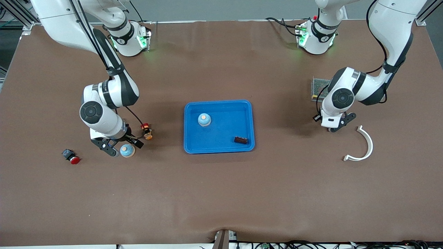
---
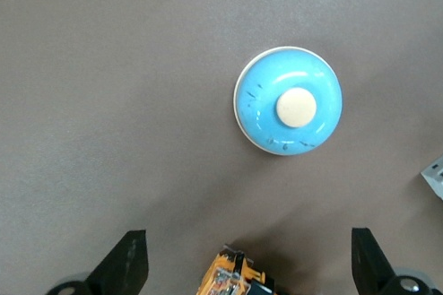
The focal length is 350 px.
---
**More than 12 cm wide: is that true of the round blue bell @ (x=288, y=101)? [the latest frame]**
no

